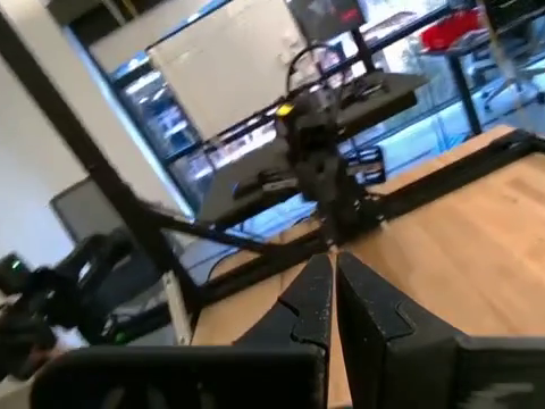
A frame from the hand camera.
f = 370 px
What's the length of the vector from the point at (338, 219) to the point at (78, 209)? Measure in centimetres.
Best guess: 204.1 centimetres.
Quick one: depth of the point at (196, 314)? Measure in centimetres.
I'd say 77.7 centimetres.
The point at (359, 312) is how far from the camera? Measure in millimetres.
The point at (359, 312) sits about 72 millimetres away.
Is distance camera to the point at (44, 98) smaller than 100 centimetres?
yep
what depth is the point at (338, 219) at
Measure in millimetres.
I'd say 718 millimetres.
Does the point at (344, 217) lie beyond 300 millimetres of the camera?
yep
